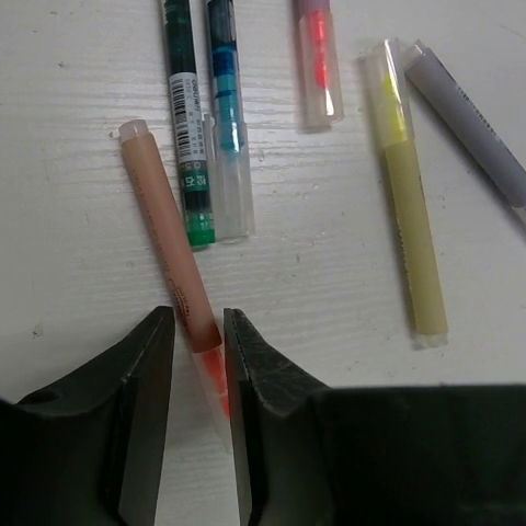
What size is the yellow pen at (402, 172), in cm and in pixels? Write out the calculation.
Physical span ≈ 12.4 cm
Edge pixels: (380, 44), (432, 346)
Span in pixels = √((432 − 380)² + (346 − 44)²) = 306 px
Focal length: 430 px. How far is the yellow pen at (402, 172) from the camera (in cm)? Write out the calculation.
Distance from the camera = focal length × physical span / span in pixels = 430 × 12.4 / 306 = 17.4 cm
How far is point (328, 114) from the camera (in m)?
0.161
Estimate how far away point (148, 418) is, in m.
0.094
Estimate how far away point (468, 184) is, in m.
0.179
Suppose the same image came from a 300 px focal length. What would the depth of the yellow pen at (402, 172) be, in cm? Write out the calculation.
Distance from the camera = focal length × physical span / span in pixels = 300 × 12.4 / 306 = 12.2 cm
